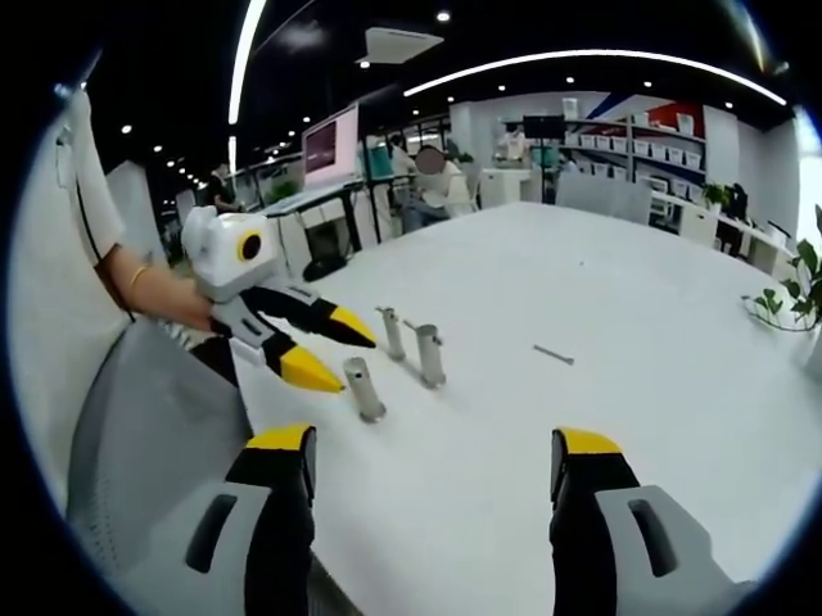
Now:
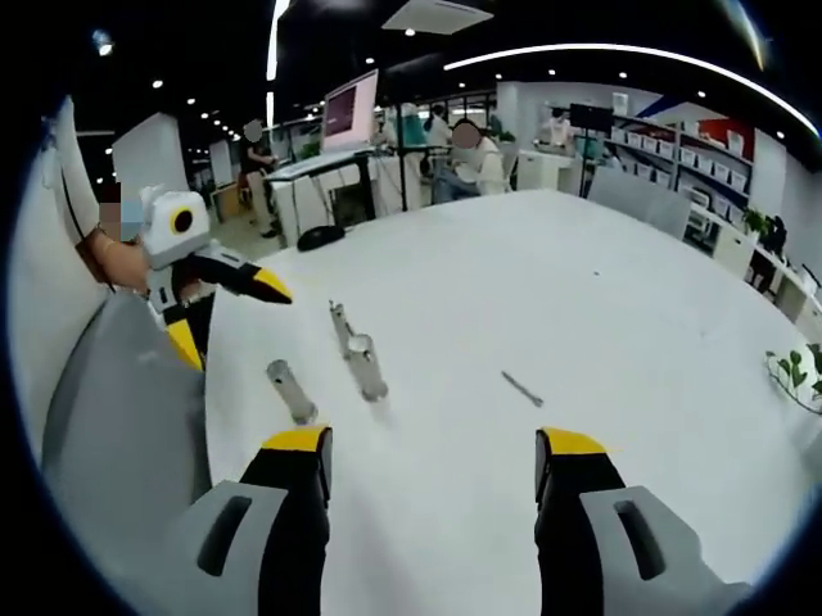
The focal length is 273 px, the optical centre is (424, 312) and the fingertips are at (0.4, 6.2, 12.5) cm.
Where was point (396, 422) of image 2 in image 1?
[460, 400]
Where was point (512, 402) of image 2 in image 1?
[549, 365]
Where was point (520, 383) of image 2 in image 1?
[551, 350]
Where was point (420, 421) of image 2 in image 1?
[481, 395]
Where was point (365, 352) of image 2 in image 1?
[433, 338]
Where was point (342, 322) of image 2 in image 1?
[395, 322]
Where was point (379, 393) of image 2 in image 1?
[438, 381]
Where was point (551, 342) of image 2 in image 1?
[563, 318]
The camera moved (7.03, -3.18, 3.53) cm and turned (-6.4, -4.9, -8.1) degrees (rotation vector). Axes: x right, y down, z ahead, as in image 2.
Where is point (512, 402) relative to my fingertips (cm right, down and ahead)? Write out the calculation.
In image 1: (549, 365)
Lens distortion: too large to triangulate
Depth ≈ 22.3 cm
Right of the camera ≈ 7.7 cm
Down from the camera ≈ 7.9 cm
From the fingertips = (right, down, depth) - fingertips = (7.7, 7.9, 22.3) - (0.4, 6.2, 12.5) = (7.3, 1.7, 9.8) cm
Between the fingers? no
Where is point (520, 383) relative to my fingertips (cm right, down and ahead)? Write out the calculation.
In image 1: (551, 350)
Lens distortion: too large to triangulate
Depth ≈ 24.0 cm
Right of the camera ≈ 9.1 cm
Down from the camera ≈ 6.6 cm
From the fingertips = (right, down, depth) - fingertips = (9.1, 6.6, 24.0) - (0.4, 6.2, 12.5) = (8.7, 0.4, 11.5) cm
Between the fingers? no
